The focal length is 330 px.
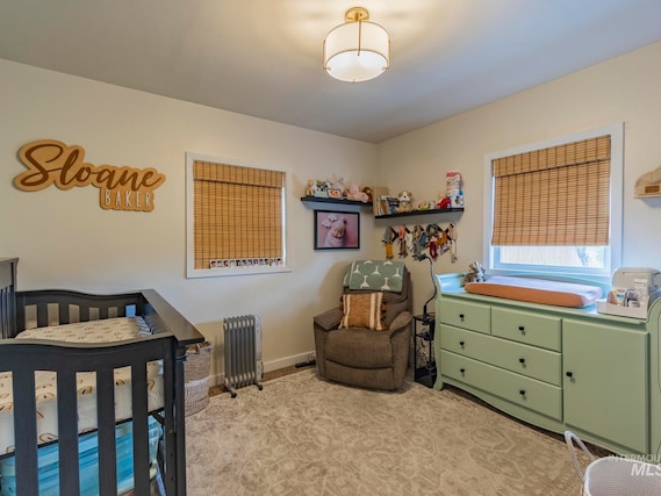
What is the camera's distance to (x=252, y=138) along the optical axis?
10.3 ft

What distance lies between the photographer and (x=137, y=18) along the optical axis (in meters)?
1.71

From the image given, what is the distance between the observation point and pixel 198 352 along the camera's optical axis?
2.45m

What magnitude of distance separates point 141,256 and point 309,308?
1705 millimetres

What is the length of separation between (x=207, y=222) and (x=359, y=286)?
1635mm

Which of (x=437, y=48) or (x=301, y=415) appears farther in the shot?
(x=301, y=415)

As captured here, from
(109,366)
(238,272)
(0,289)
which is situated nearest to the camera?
(109,366)

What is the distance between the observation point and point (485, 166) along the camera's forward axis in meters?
2.94

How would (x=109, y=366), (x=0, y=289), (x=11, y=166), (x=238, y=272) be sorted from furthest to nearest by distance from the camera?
(x=238, y=272) → (x=11, y=166) → (x=0, y=289) → (x=109, y=366)

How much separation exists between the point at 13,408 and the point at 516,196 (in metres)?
3.24

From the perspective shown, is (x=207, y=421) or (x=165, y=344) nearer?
(x=165, y=344)

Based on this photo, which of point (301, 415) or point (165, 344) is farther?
point (301, 415)

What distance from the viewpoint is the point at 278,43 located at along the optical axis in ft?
6.35

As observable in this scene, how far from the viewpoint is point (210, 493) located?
1.65 meters

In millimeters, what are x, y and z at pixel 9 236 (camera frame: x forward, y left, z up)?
(2098, 2112, 78)

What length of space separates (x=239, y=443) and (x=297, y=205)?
217 centimetres

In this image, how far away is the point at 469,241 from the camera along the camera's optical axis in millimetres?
3058

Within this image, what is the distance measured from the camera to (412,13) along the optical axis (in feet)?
5.58

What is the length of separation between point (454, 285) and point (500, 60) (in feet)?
5.62

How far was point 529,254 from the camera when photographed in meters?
2.78

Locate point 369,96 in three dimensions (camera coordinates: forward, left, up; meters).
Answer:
(2.67, -0.31, 1.22)

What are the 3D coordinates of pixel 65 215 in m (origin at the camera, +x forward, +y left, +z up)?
(2.27, 1.88, 0.23)

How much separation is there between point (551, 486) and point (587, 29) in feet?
8.09
